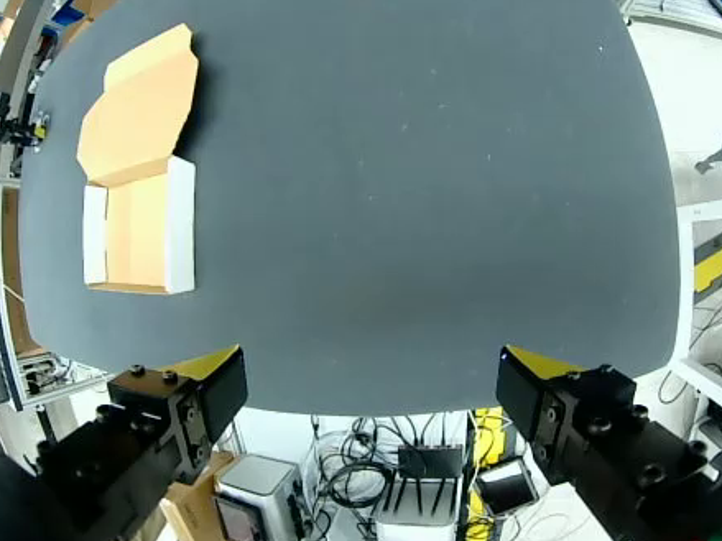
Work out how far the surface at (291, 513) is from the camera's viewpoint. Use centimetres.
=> About 101.1 centimetres.
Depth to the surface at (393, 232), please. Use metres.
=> The surface at (393, 232) sits about 0.290 metres away.
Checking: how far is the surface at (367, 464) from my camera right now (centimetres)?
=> Roughly 101.3 centimetres from the viewpoint.
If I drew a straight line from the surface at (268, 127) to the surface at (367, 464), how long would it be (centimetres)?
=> It's about 105.4 centimetres.
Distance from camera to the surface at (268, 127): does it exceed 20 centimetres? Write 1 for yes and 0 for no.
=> 1
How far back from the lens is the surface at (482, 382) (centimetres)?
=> Estimated at 27.9 centimetres.
